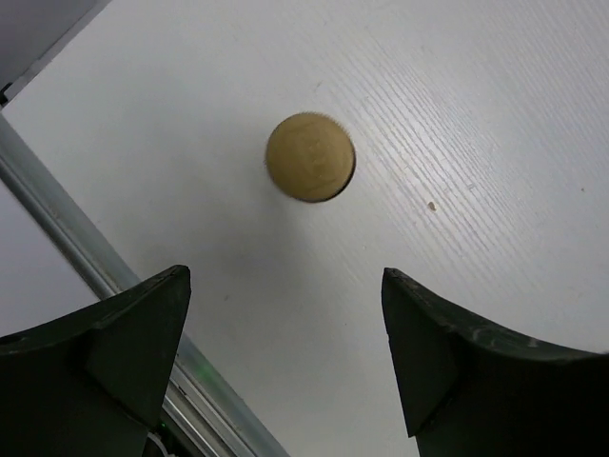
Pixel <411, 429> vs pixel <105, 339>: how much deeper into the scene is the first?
2.4cm

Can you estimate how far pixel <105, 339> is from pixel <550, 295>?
29.0cm

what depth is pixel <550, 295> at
26.5cm

